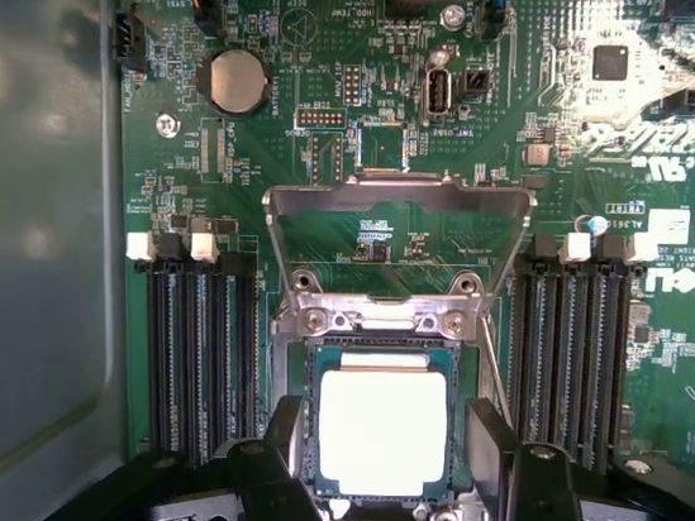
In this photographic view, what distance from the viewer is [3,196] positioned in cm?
11.7

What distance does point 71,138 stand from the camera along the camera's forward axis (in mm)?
144

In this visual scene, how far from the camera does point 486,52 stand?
16.3 cm

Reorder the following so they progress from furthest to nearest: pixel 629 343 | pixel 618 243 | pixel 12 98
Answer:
1. pixel 629 343
2. pixel 618 243
3. pixel 12 98

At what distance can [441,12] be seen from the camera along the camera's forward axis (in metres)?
0.16

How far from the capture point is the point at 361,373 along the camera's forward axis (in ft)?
0.54

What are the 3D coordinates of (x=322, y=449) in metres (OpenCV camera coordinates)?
(-0.009, 0.064, 0.166)

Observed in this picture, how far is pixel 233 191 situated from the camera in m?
0.17

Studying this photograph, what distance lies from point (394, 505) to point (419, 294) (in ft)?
0.24

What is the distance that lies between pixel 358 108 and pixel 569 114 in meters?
0.07

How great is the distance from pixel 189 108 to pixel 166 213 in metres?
0.04

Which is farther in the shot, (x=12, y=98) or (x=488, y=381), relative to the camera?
(x=488, y=381)

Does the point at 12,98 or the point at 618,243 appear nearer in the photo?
the point at 12,98

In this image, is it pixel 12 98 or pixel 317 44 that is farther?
pixel 317 44

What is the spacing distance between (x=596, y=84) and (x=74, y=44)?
162 millimetres

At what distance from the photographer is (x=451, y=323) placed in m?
0.16

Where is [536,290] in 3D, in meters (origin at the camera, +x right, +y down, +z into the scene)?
(0.062, 0.010, 0.165)

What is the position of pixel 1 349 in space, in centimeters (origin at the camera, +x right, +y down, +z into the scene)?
(-8.3, 2.1, 11.7)

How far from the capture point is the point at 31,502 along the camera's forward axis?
129 mm

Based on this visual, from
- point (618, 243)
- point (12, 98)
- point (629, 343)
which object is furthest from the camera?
point (629, 343)

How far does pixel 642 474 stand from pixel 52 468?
14.7 cm

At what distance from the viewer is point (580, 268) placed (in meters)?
0.15

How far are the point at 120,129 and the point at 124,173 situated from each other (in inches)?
0.58
